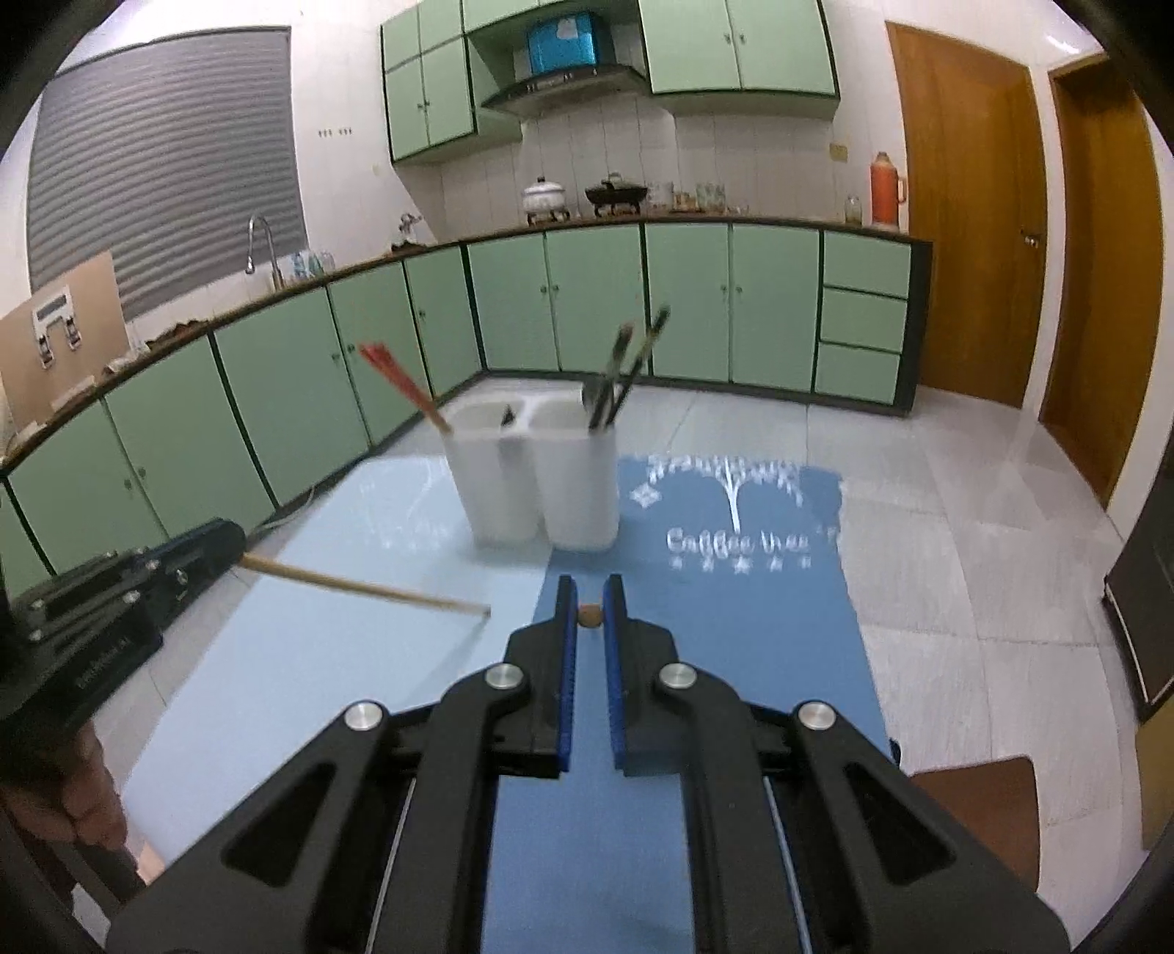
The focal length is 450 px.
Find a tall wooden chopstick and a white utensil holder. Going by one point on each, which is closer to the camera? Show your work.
Tall wooden chopstick: pixel (250, 561), depth: about 14.2 cm
White utensil holder: pixel (486, 455), depth: about 35.9 cm
Compare the depths: 14.2 < 35.9
Closer to the camera: tall wooden chopstick
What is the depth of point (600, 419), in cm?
32.7
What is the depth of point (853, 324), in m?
1.501
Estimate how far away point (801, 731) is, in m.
0.061
